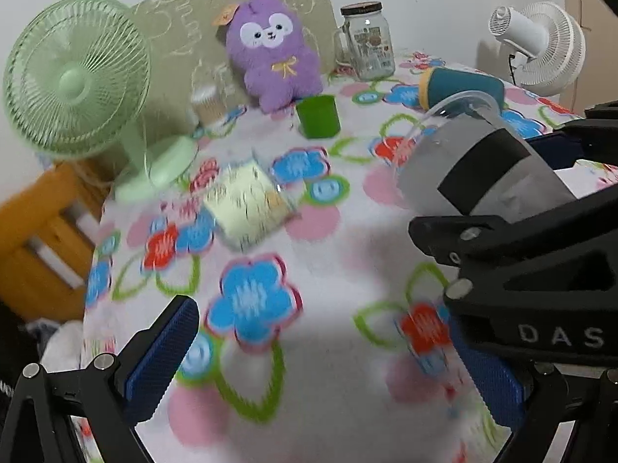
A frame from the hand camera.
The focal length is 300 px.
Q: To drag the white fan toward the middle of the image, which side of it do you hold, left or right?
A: left
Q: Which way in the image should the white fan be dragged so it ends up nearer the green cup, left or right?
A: left
